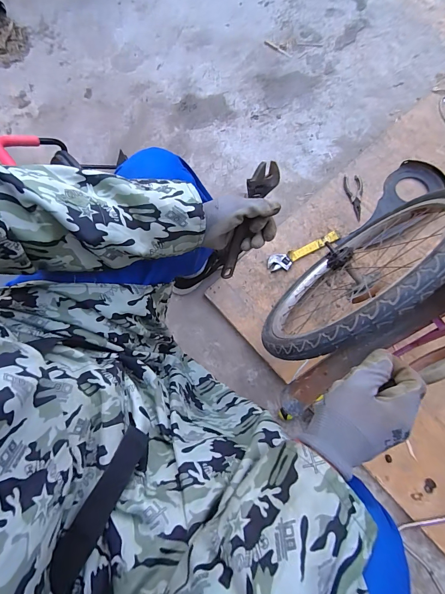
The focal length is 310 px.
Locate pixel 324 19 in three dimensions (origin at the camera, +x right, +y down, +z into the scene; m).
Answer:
(0.406, -1.114, 1.131)

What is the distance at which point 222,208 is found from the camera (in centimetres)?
41.9

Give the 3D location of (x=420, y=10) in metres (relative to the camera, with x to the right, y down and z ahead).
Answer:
(0.781, -1.138, 1.129)

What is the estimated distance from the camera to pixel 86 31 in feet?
3.649

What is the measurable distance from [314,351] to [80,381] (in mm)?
339

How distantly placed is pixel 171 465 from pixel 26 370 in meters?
0.241

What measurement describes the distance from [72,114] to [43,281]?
37.57 inches

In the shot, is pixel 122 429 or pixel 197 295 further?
pixel 197 295

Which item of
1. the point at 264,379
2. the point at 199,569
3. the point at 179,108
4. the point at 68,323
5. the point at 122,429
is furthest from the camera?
the point at 179,108

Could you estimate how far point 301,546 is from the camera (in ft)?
0.886

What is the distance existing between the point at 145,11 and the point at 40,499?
164.5 centimetres

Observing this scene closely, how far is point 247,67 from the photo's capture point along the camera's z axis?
1.074 metres

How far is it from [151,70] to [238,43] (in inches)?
13.85

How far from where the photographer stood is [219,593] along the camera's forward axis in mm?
270

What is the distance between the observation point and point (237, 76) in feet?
3.516

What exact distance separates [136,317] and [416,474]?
2.451ft

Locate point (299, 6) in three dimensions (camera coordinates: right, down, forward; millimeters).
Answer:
(314, -1195, 1151)

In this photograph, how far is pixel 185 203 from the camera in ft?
1.276

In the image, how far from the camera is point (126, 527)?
346mm

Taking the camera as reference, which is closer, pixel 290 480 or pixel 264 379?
pixel 290 480

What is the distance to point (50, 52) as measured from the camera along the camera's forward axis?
3.648ft

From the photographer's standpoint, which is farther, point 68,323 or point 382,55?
point 382,55

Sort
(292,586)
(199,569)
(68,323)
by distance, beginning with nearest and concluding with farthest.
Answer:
(292,586) < (199,569) < (68,323)
